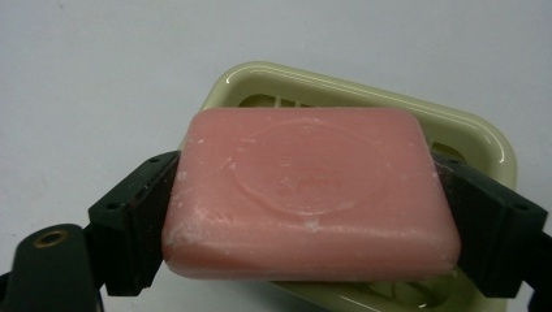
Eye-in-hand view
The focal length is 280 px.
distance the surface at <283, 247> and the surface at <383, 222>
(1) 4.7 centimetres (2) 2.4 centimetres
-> (2) 2.4 centimetres
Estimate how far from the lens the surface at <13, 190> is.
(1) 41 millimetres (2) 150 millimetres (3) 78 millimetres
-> (2) 150 millimetres
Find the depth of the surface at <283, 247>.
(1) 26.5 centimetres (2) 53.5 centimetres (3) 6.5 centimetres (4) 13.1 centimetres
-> (3) 6.5 centimetres
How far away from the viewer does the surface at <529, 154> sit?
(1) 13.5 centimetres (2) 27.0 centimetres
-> (1) 13.5 centimetres
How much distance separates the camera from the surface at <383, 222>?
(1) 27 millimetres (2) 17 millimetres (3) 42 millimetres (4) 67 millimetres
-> (4) 67 millimetres
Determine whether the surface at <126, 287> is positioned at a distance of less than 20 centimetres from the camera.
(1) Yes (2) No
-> (1) Yes
